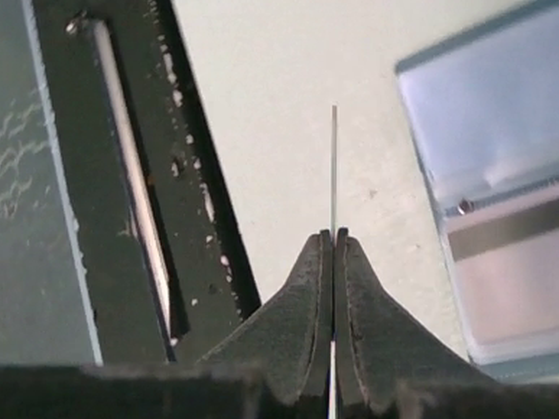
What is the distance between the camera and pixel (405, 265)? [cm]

30.0 cm

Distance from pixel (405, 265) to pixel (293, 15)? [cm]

15.7 cm

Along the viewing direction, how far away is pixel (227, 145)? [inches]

14.8 in

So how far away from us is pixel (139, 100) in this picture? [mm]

425 mm

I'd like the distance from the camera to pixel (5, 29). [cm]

52.9 cm

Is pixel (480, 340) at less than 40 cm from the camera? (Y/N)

Y

